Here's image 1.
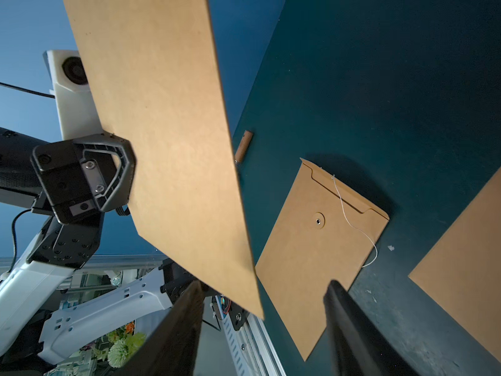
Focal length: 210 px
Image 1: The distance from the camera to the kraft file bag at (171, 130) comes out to 10 cm.
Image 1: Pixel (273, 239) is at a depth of 42 cm.
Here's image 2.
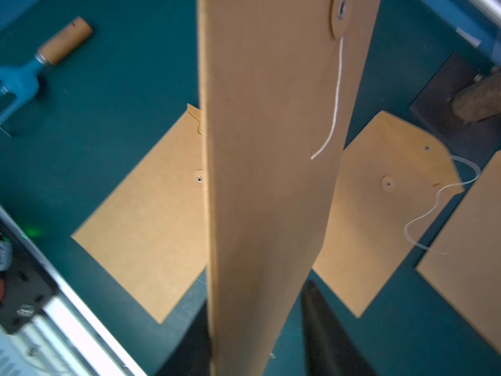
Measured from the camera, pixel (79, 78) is 34 cm away.
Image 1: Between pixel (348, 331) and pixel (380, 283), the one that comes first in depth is pixel (348, 331).
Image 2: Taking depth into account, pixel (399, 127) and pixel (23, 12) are 64 cm apart.
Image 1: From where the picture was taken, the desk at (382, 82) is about 28 cm away.
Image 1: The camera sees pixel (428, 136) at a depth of 23 cm.
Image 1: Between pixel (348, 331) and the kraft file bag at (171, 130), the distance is 11 cm.
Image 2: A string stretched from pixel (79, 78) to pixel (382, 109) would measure 50 cm.
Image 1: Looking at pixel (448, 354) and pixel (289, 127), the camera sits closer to pixel (448, 354).
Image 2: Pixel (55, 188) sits 33 cm from the camera.
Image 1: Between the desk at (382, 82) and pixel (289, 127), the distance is 18 cm.
